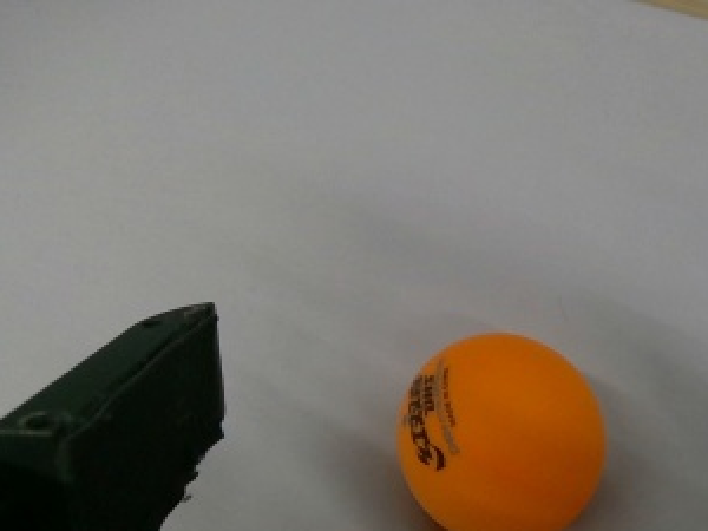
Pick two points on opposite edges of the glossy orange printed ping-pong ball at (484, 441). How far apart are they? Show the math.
Actual size ≈ 3.8 cm
Edge pixels: (397, 441), (602, 441)
Apparent size = 602 − 397 = 205 px
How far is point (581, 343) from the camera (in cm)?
13.4
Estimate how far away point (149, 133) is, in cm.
17.9
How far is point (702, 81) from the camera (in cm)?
19.1
